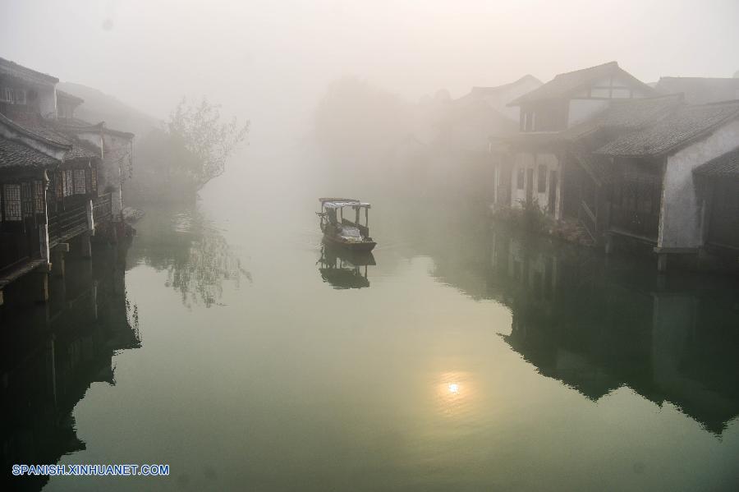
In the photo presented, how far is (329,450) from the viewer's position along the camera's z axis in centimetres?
1006

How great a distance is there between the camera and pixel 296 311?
1822 cm

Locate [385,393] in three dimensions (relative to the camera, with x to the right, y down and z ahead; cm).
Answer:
(30, 278, 1243)

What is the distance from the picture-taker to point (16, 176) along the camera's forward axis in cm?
1575

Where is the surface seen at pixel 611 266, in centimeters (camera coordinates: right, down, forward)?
(889, 75, 2419)

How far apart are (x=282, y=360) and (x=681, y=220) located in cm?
1515

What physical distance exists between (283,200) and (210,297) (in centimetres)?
3347

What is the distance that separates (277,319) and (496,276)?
30.2 feet

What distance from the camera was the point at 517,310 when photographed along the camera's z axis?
18.9 meters

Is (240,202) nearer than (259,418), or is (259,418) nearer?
(259,418)

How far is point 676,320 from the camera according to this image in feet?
57.8

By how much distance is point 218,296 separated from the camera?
1984 centimetres

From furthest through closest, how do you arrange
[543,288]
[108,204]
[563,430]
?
[108,204] → [543,288] → [563,430]

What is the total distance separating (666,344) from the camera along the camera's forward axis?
51.9ft

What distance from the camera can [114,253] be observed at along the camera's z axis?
2661 cm

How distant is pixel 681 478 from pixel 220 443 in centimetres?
682

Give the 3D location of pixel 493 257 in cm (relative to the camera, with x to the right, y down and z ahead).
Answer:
(510, 47, 2697)

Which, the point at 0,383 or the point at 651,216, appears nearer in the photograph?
the point at 0,383

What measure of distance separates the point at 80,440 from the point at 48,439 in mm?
578

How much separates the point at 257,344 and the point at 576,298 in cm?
1013

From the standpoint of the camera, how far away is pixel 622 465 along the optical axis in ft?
32.0

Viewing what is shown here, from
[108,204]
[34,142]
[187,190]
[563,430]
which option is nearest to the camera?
[563,430]

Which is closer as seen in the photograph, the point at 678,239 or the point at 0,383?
the point at 0,383
